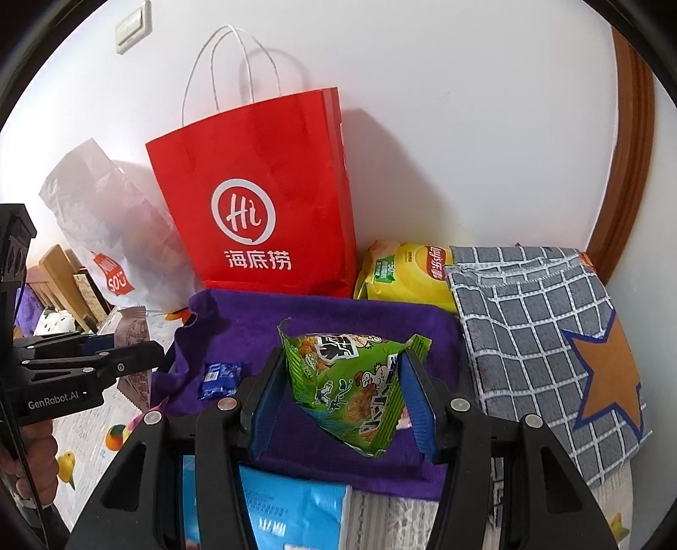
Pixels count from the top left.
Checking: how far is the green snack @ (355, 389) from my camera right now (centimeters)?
10.8cm
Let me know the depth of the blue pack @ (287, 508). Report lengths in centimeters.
13.0cm
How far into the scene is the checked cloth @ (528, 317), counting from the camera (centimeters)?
26.5cm
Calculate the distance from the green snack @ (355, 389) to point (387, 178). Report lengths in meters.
0.298m
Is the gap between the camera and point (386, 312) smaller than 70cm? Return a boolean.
true
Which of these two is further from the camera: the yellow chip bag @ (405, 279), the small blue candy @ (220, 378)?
the yellow chip bag
